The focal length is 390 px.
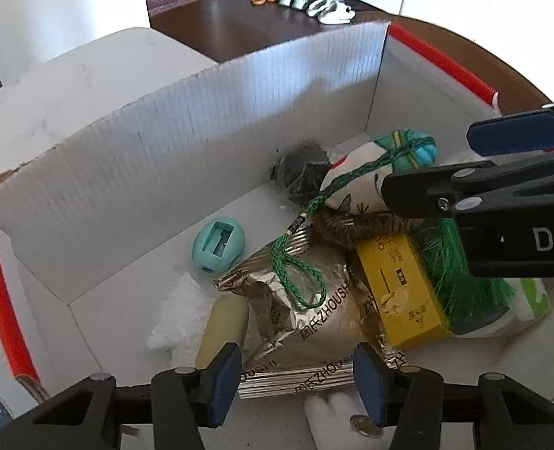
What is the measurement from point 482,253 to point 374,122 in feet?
0.795

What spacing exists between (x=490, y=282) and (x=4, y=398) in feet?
1.040

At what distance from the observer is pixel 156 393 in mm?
86

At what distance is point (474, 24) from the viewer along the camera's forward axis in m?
1.398

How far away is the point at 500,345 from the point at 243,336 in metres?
0.165

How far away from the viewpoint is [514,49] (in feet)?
4.316

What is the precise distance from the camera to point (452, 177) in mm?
108

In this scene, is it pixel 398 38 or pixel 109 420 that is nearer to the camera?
pixel 109 420

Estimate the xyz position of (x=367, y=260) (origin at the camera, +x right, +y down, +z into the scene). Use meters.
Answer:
(0.053, 0.021, 0.221)

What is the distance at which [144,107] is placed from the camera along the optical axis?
0.596 feet

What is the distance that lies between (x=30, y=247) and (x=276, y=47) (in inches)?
6.96

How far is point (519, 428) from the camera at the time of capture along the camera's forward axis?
5.8cm

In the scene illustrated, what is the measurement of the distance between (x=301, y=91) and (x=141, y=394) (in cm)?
21.0

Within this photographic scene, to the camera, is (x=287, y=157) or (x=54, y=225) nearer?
(x=54, y=225)

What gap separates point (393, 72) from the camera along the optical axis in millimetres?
259

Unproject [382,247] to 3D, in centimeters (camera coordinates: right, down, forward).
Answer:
(6.1, 1.3, 21.8)

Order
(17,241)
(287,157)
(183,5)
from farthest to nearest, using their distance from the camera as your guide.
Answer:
(183,5) → (287,157) → (17,241)

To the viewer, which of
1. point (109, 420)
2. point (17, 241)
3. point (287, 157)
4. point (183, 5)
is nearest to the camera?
point (109, 420)

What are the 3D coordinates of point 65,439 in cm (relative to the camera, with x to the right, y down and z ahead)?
(-4.3, 4.1, 5.9)

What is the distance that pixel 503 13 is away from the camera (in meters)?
1.254

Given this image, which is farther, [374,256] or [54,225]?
[374,256]

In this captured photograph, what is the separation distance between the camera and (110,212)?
20.9cm

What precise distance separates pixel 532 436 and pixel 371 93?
277mm
